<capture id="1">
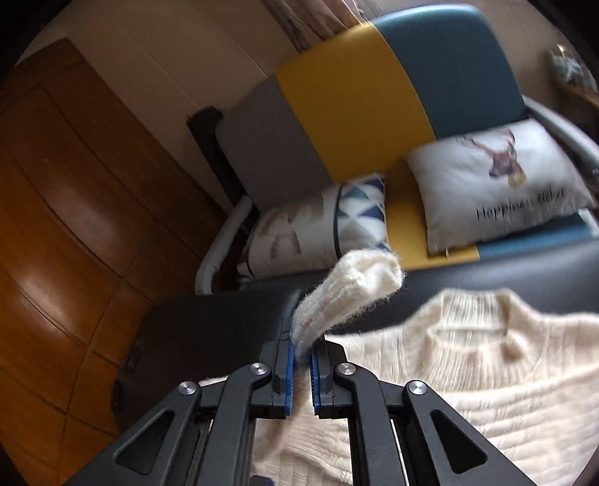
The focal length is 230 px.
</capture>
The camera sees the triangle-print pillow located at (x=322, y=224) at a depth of 61.2 cm.
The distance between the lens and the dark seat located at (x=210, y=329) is 46.8 cm.
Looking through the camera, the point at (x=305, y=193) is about 83.0 cm away.
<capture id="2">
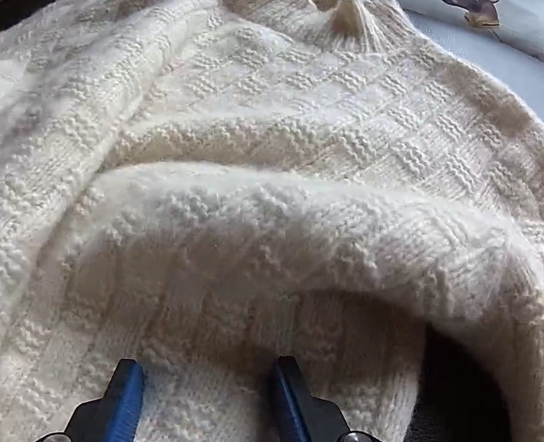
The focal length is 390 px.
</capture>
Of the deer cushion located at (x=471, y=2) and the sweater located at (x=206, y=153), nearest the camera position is the sweater.
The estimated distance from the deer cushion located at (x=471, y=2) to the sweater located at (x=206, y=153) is 58.6 cm.
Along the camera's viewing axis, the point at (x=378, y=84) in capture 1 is 48.5 cm out.
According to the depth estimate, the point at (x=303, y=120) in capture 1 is 64.7 cm from the camera.
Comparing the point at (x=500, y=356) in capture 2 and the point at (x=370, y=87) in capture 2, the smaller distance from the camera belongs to the point at (x=500, y=356) in capture 2.
